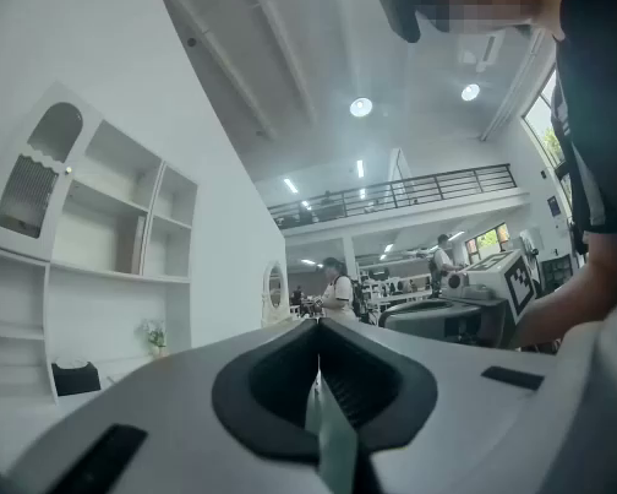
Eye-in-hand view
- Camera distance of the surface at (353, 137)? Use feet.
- 15.9 ft
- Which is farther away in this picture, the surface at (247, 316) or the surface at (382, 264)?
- the surface at (382, 264)
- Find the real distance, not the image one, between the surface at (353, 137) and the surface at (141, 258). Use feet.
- 18.7 ft
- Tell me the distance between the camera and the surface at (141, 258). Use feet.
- 2.3 ft
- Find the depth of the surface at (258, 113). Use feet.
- 14.7 ft
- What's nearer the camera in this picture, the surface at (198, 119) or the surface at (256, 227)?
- the surface at (198, 119)
